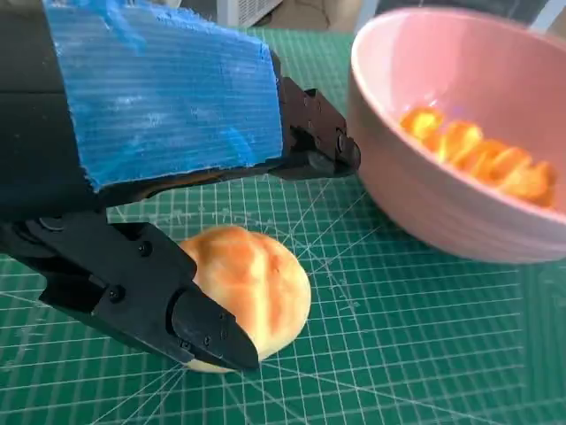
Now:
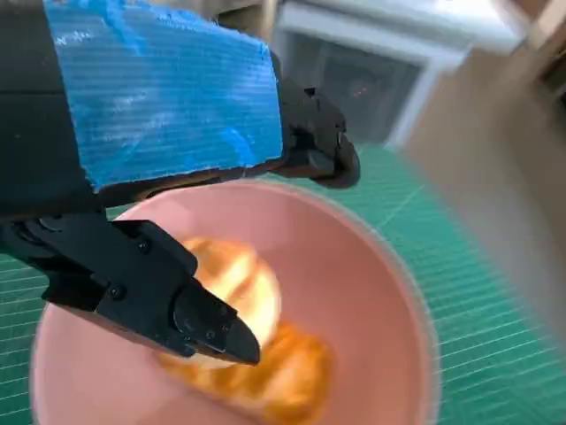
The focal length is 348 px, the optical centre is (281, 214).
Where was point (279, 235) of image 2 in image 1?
[481, 73]
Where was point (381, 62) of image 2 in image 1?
out of view
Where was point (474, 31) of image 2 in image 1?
out of view
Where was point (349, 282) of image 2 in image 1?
[560, 114]
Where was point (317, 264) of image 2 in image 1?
[518, 102]
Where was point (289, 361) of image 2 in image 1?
[513, 163]
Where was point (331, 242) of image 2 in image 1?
[543, 76]
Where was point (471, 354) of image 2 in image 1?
out of view
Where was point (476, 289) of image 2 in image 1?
out of view
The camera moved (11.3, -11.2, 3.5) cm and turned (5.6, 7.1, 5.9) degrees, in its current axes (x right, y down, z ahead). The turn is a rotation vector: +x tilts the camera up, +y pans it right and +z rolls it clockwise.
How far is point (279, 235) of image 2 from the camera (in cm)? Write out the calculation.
Match in image 1: (481, 73)
Lens distortion: small
With the camera's turn undone = (481, 73) rotated by (-5.6, -7.1, -5.9) degrees = (409, 102)
Shift in y = 102 - 235 = -133 px
Pixels from centre = 102 - 214 = -112 px
Depth = (focal length * move down - pixels from centre * move ahead) / shift = (348 * (-11.2) - (-112) * 3.5) / (-133) = (-3897.6 - (-392)) / (-133) = -3505.6 / (-133) = 26.4 cm
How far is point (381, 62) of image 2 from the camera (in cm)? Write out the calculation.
Match in image 1: out of view, so can't triangulate
Depth ~ 113.8 cm
